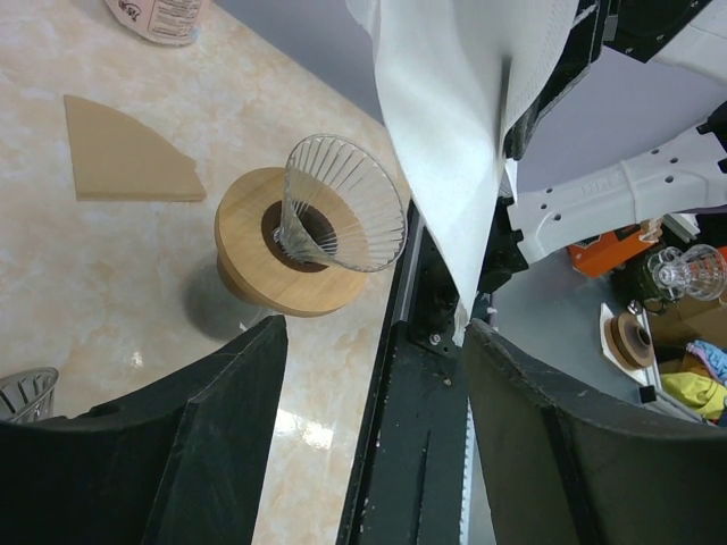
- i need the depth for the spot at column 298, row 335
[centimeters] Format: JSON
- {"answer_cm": 45.4}
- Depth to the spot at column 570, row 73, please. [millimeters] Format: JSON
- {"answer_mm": 175}
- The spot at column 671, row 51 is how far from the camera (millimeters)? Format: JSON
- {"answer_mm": 272}
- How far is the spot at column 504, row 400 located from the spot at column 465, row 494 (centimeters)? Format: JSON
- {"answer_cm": 43.8}
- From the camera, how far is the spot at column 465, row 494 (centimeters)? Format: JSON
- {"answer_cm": 47.6}
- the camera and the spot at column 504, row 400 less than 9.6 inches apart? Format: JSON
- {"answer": true}
